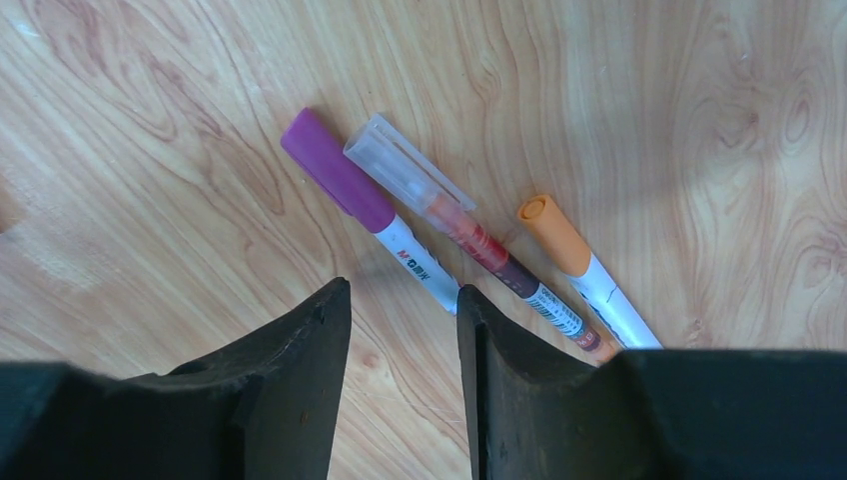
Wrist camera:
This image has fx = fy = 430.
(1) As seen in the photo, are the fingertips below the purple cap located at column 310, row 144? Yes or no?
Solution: Yes.
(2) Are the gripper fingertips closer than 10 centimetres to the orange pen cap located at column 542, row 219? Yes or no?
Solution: yes
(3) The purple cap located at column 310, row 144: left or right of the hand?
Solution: The answer is left.
